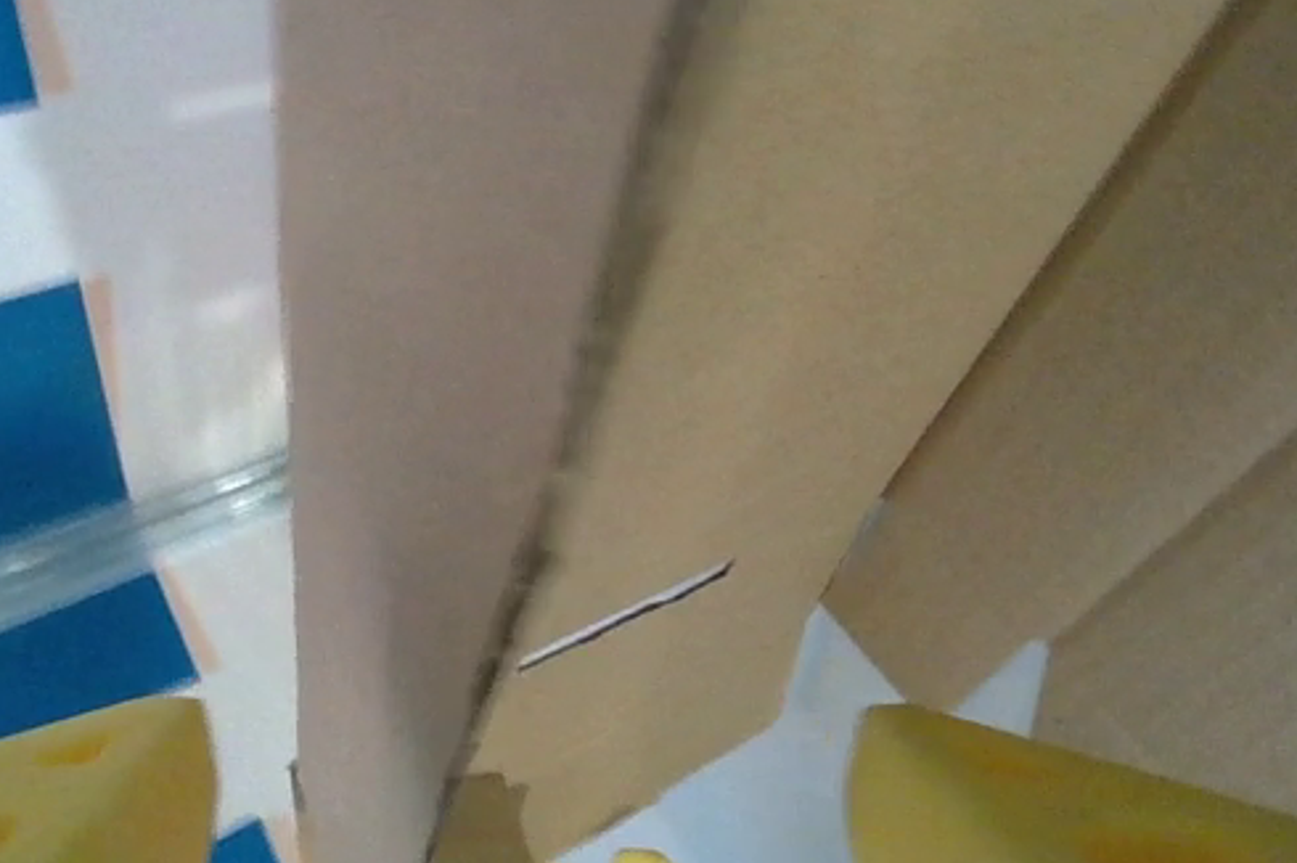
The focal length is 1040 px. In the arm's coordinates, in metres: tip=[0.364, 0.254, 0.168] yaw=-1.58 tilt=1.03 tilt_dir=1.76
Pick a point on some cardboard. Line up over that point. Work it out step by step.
Cardboard: at (1192, 326)
Spot straight below the gripper: right of the image
Error right in the image ≈ -0.024 m
Error up in the image ≈ -0.018 m
Image right, in the arm's axes = (cos(yaw), sin(yaw)) = (cos(-1.58), sin(-1.58)) = (-0.009, -1.000)
Image up, in the arm's axes = (-sin(yaw), cos(yaw)) = (1.000, -0.009)
Move = error right · image right + error up · image up = -0.024 · (-0.009, -1.000) + (-0.018) · (1.000, -0.009) = (-0.018, 0.024) m
Target = tip + move = (0.364, 0.254) + (-0.018, 0.024) = (0.346, 0.278) m
Distance to move = √((-0.018)² + 0.024²) = 0.030 m
Already lined up (within 0.02 m)? 0.030 ≥ 0.02, so no
